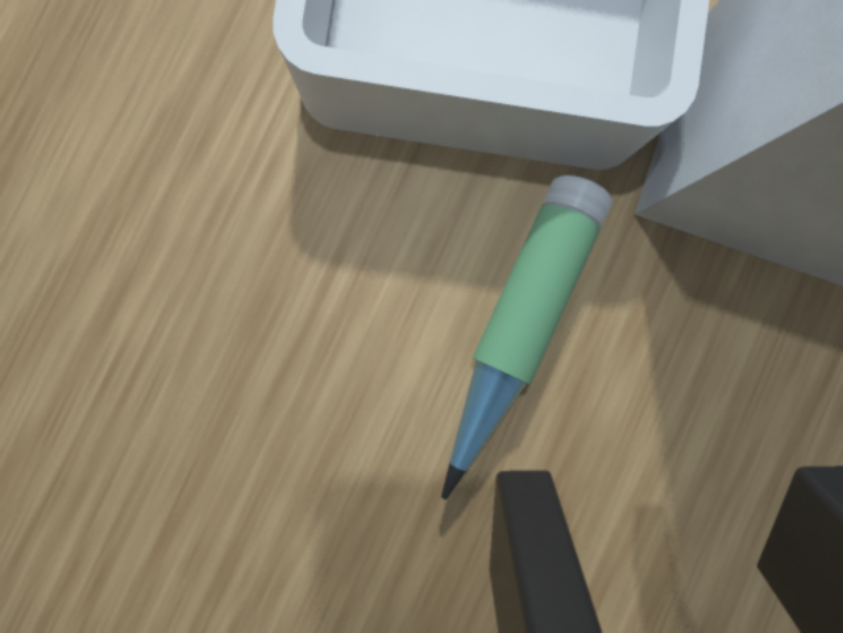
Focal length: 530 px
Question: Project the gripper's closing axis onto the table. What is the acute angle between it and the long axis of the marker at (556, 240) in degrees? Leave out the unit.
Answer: 64

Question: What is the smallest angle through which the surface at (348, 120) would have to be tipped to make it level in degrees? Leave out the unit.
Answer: 90

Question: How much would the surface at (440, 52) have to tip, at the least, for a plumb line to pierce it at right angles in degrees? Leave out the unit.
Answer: 0

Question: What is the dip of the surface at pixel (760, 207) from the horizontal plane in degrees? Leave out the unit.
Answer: 90

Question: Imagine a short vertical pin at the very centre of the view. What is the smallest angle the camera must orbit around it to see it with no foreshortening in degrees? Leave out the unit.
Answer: 87

